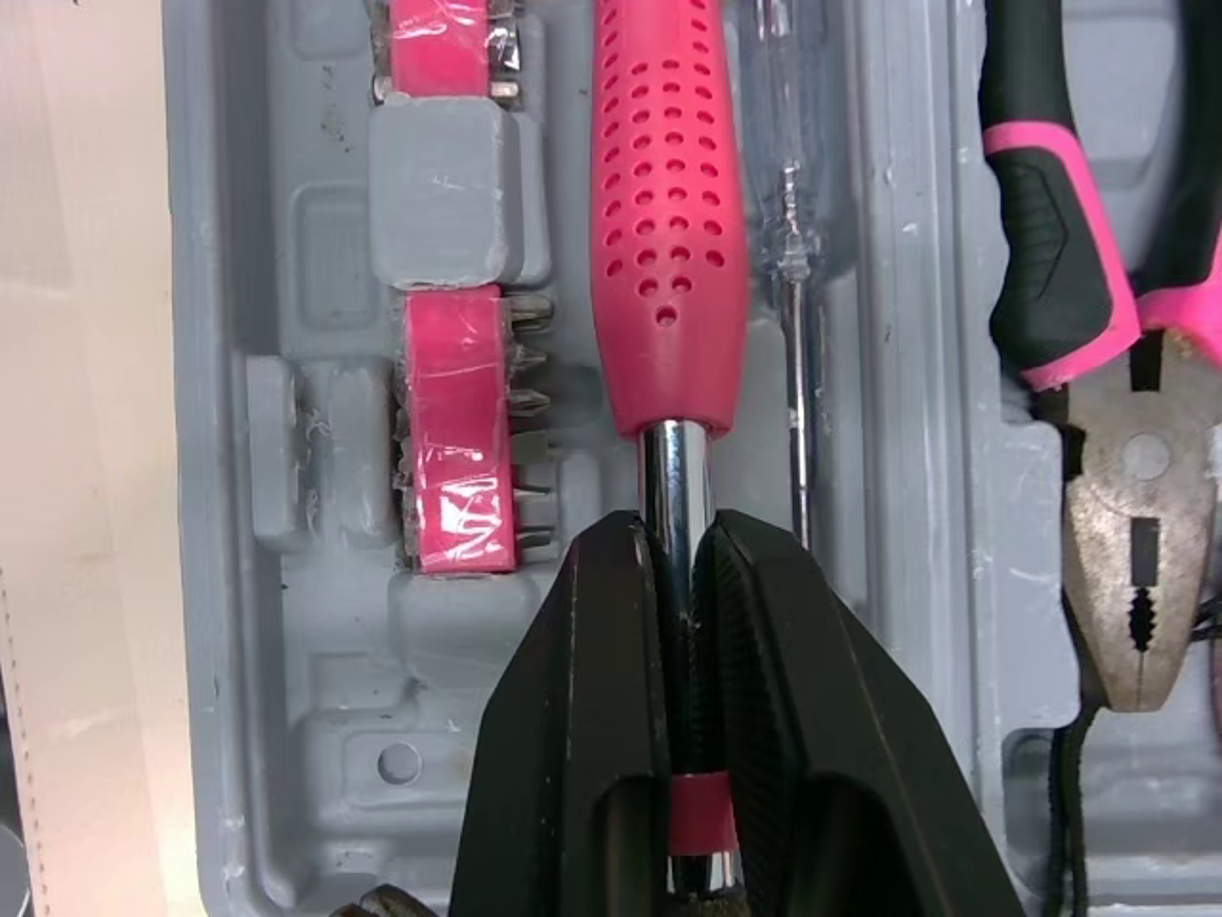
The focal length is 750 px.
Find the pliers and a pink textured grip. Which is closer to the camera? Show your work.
Pliers: at (1117, 354), depth ~ 11.9 cm
Pink textured grip: at (669, 243), depth ~ 9.6 cm
Compare the depths: 9.6 < 11.9
Closer to the camera: pink textured grip
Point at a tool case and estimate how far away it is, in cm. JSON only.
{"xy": [346, 669], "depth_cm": 13.1}
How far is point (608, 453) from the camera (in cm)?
12.8
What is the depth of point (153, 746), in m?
0.143
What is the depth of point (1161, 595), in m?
0.124
